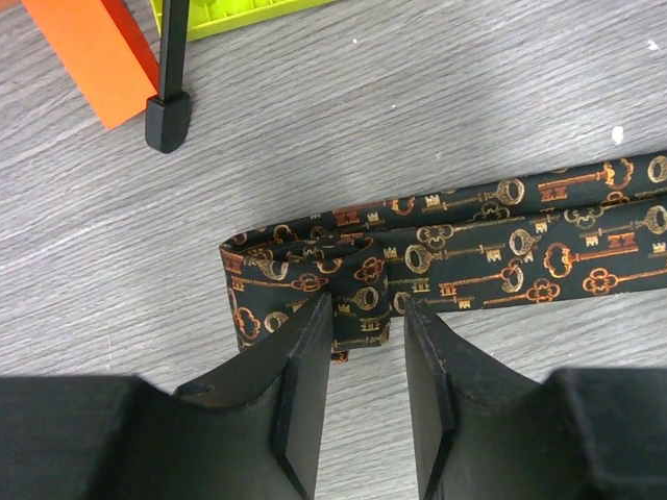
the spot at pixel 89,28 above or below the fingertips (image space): above
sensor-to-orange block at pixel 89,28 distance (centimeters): 14.8
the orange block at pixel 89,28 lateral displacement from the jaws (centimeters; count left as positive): 9.1
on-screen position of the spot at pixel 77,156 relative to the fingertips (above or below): above
